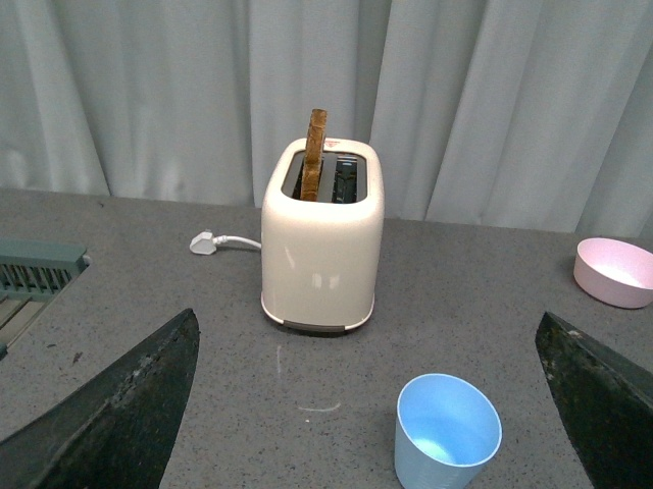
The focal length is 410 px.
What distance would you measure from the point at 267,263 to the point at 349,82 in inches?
13.03

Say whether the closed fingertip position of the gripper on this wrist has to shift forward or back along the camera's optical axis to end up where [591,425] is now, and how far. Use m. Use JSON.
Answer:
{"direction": "back", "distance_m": 0.020}

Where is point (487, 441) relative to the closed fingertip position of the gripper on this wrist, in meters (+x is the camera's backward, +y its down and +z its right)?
(-0.211, 0.130, 0.115)

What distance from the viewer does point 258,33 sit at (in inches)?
22.88

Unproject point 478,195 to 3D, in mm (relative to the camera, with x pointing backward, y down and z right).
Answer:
(-683, -94, 256)

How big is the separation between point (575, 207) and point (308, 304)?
529mm

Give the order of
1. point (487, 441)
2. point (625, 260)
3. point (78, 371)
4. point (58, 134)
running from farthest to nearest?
1. point (58, 134)
2. point (625, 260)
3. point (78, 371)
4. point (487, 441)

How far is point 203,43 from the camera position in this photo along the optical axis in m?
0.598

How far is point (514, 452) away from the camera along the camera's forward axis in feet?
1.240

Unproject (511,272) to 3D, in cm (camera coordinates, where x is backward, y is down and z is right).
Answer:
(-61.1, 3.3, 28.0)

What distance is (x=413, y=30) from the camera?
1.832 ft

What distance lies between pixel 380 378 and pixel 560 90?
1.615 feet

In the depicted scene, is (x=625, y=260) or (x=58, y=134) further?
(x=58, y=134)

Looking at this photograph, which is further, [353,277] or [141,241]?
[141,241]

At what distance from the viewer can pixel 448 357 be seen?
0.465 m

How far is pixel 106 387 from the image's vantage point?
2.77 inches

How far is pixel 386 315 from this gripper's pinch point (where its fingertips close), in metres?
0.425

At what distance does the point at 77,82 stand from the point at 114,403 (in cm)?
74.9

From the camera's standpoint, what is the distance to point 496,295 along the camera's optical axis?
562mm

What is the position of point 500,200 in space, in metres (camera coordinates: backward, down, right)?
(-0.699, -0.087, 0.300)

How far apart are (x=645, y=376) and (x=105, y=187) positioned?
83.2cm

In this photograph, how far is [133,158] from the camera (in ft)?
2.359

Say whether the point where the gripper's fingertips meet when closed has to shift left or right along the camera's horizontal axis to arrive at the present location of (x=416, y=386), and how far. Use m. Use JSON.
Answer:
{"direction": "right", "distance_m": 0.065}

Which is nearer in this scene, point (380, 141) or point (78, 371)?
point (78, 371)

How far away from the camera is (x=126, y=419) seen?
69 millimetres

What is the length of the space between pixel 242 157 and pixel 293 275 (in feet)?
1.134

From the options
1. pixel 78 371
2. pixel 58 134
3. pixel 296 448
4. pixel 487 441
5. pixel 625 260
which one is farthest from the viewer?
pixel 58 134
